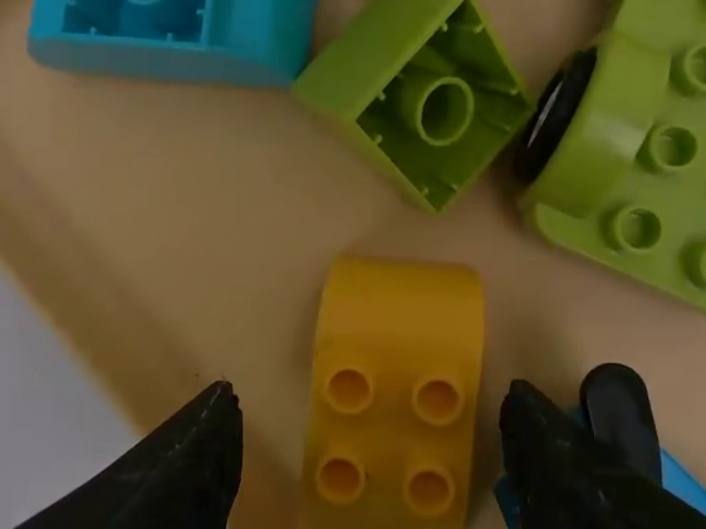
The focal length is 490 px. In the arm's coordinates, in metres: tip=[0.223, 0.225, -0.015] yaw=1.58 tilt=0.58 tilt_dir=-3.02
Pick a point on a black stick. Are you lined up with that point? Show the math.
Black stick: at (621, 417)
Going straight down, the gripper lands at: (367, 410)
Offset right in the image ≈ 0.045 m
Offset up in the image ≈ 0.001 m
Image right, in the arm's axes = (cos(yaw), sin(yaw)) = (cos(1.58), sin(1.58)) = (-0.009, 1.000)
Image up, in the arm's axes = (-sin(yaw), cos(yaw)) = (-1.000, -0.009)
Move = offset right * image right + offset up * image up = 0.045 * (-0.009, 1.000) + 0.001 * (-1.000, -0.009) = (-0.001, 0.045) m
New position = tip + move = (0.223, 0.225) + (-0.001, 0.045) = (0.222, 0.270) m
Length of the move = sqrt((-0.001)^2 + 0.045^2) = 0.045 m
Lined up (within 0.02 m)? 0.045 >= 0.02, so no
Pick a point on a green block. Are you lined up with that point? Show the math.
Green block: at (423, 96)
Going straight down, the gripper lands at: (367, 410)
Offset right in the image ≈ 0.012 m
Offset up in the image ≈ 0.059 m
Image right, in the arm's axes = (cos(yaw), sin(yaw)) = (cos(1.58), sin(1.58)) = (-0.009, 1.000)
Image up, in the arm's axes = (-sin(yaw), cos(yaw)) = (-1.000, -0.009)
Move = offset right * image right + offset up * image up = 0.012 * (-0.009, 1.000) + 0.059 * (-1.000, -0.009) = (-0.059, 0.011) m
New position = tip + move = (0.223, 0.225) + (-0.059, 0.011) = (0.164, 0.236) m
Length of the move = sqrt((-0.059)^2 + 0.011^2) = 0.060 m
Lined up (within 0.02 m)? 0.060 >= 0.02, so no
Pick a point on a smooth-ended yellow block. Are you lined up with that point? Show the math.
Smooth-ended yellow block: at (398, 333)
Going straight down, the gripper lands at: (367, 410)
Offset right in the image ≈ 0.006 m
Offset up in the image ≈ 0.015 m
Image right, in the arm's axes = (cos(yaw), sin(yaw)) = (cos(1.58), sin(1.58)) = (-0.009, 1.000)
Image up, in the arm's axes = (-sin(yaw), cos(yaw)) = (-1.000, -0.009)
Move = offset right * image right + offset up * image up = 0.006 * (-0.009, 1.000) + 0.015 * (-1.000, -0.009) = (-0.015, 0.006) m
New position = tip + move = (0.223, 0.225) + (-0.015, 0.006) = (0.208, 0.231) m
Length of the move = sqrt((-0.015)^2 + 0.006^2) = 0.016 m
Lined up (within 0.02 m)? 0.016 < 0.02, so yes
